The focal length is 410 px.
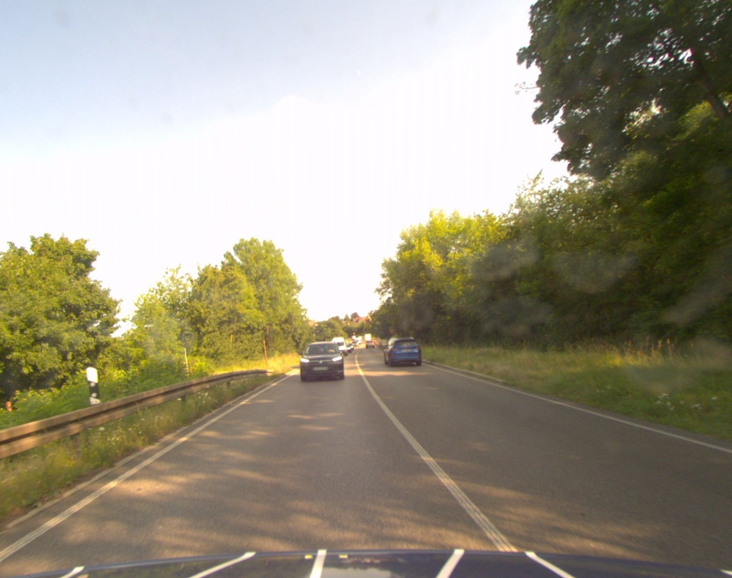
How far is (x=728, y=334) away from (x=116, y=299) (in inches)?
1103

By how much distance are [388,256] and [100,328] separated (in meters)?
56.6

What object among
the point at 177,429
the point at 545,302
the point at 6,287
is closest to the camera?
the point at 177,429

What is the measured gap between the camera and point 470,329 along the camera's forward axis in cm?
4537

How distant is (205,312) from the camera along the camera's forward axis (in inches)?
1226

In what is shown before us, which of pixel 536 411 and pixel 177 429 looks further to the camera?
pixel 536 411

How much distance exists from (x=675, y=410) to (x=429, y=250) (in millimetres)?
34946

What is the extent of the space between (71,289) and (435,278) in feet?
108

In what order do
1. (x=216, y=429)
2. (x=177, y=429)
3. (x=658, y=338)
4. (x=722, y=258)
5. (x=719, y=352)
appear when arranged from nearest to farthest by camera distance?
(x=177, y=429)
(x=216, y=429)
(x=719, y=352)
(x=722, y=258)
(x=658, y=338)

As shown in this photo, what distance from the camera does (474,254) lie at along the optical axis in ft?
124

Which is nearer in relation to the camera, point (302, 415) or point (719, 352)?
point (302, 415)

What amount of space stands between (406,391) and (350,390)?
6.37ft

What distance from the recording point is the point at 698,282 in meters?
20.5

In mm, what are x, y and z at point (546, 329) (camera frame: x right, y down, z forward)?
(12858, 3086, 30933)

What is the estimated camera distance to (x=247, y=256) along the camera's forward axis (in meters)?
46.7

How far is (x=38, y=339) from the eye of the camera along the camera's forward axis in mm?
14779

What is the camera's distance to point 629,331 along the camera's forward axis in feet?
80.1

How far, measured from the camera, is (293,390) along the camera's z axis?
14186 mm

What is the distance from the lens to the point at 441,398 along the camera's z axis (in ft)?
37.2

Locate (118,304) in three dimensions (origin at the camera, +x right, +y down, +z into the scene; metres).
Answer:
(-12.77, 0.73, 19.61)

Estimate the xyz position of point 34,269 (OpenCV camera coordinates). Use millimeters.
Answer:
(-15132, -969, 17223)

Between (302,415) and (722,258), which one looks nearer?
(302,415)

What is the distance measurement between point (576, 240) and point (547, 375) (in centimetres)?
1438
